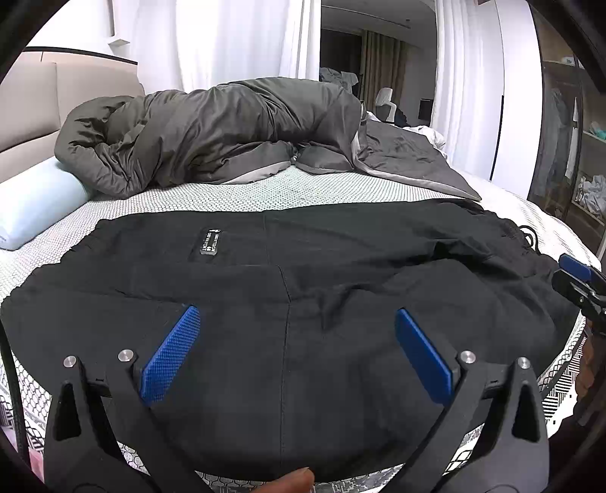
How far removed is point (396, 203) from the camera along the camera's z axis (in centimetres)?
51.2

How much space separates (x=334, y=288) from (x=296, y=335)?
0.095 meters

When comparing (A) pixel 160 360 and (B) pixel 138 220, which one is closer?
(A) pixel 160 360

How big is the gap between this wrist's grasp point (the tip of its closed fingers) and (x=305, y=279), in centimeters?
15.8

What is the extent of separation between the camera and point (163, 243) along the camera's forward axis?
32.6cm

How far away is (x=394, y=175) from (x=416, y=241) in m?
0.477

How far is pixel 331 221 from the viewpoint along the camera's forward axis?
1.383 ft

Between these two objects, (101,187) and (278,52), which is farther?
(278,52)

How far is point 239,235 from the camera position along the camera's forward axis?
0.365m

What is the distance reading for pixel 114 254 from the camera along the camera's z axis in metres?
0.282

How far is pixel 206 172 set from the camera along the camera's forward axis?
0.651 meters

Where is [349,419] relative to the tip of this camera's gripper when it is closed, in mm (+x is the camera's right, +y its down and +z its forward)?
(37, 94, 1)

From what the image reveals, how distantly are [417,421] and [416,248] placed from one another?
27.6 cm

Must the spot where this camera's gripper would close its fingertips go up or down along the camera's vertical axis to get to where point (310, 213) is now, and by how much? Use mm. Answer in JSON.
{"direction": "up", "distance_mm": 87}

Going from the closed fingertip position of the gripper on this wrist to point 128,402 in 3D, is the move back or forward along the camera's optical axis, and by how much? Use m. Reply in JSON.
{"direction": "back", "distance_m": 0.088}

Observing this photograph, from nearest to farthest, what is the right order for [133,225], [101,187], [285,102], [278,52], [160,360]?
[160,360] < [133,225] < [101,187] < [285,102] < [278,52]

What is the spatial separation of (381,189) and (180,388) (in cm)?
71.4

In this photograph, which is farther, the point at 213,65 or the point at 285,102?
the point at 213,65

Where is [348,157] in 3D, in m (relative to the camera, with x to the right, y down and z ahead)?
(0.197, -0.334, 0.893)

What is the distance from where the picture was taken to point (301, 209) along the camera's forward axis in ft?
1.503

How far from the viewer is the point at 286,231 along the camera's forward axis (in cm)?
38.6

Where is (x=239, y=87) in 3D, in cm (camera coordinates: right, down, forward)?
(-22.1, -57.5, 72.8)

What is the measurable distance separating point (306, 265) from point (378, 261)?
0.108m

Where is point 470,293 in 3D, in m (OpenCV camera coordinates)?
(0.242, 0.073, 0.262)

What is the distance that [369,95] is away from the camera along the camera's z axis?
4.579m

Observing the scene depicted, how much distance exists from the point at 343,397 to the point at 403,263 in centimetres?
23.8

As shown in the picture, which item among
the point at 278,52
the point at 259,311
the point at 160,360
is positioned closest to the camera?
the point at 160,360
